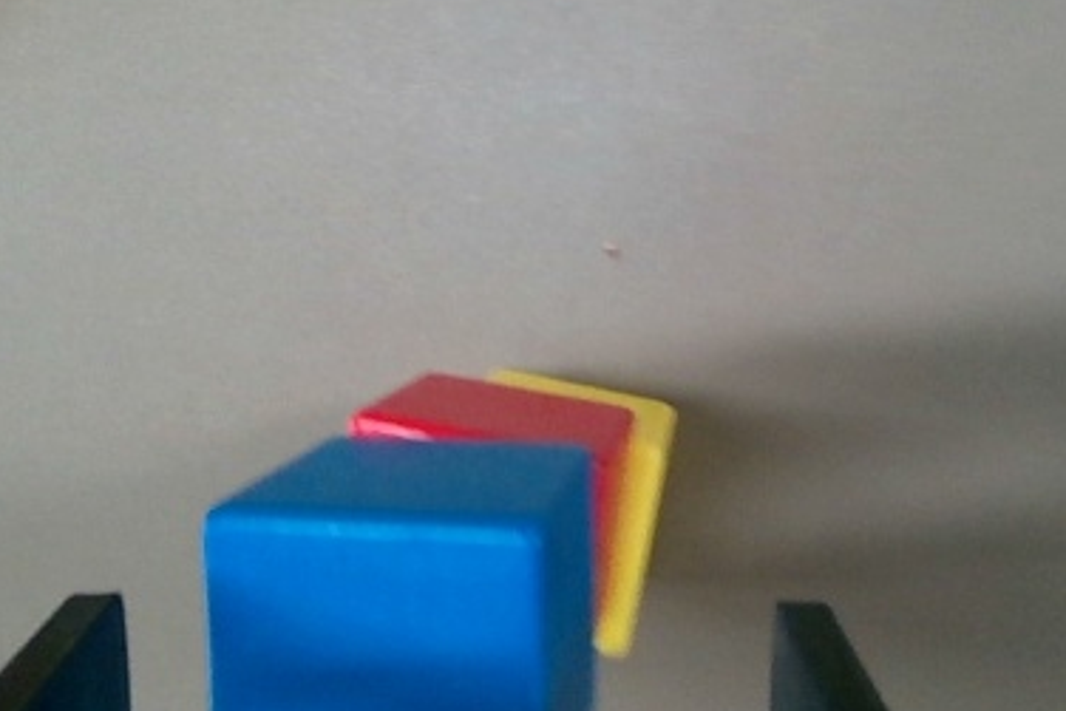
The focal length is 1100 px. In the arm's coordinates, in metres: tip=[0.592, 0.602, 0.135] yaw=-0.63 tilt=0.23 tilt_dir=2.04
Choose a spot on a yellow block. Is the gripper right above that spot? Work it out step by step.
Yellow block: pixel (639, 511)
Where the gripper would land: (462, 630)
Offset right in the picture ≈ 0.016 m
Offset up in the picture ≈ -0.007 m (as if seen from straight overhead; perspective puts the point's pixel above the landing spot)
Picture right, in the arm's axes = (cos(yaw), sin(yaw)) = (cos(-0.63), sin(-0.63)) = (0.808, -0.589)
Picture up, in the arm's axes = (-sin(yaw), cos(yaw)) = (0.589, 0.808)
Move = offset right × picture right + offset up × picture up = 0.016 × (0.808, -0.589) + (-0.007) × (0.589, 0.808) = (0.009, -0.015) m
Goal = tip + move = (0.592, 0.602) + (0.009, -0.015) = (0.601, 0.587) m
Distance to move = √(0.009² + (-0.015)²) = 0.017 m
Lined up (within 0.02 m)? 0.017 < 0.02, so yes
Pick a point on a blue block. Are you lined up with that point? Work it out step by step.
Blue block: pixel (384, 678)
Where the gripper would land: (462, 630)
Offset right in the picture ≈ -0.002 m
Offset up in the picture ≈ 0.005 m (as if seen from straight overhead; perspective puts the point's pixel below the landing spot)
Picture right, in the arm's axes = (cos(yaw), sin(yaw)) = (cos(-0.63), sin(-0.63)) = (0.808, -0.589)
Picture up, in the arm's axes = (-sin(yaw), cos(yaw)) = (0.589, 0.808)
Move = offset right × picture right + offset up × picture up = -0.002 × (0.808, -0.589) + 0.005 × (0.589, 0.808) = (0.001, 0.005) m
Goal = tip + move = (0.592, 0.602) + (0.001, 0.005) = (0.593, 0.607) m
Distance to move = √(0.001² + 0.005²) = 0.005 m
Lined up (within 0.02 m)? 0.005 < 0.02, so yes
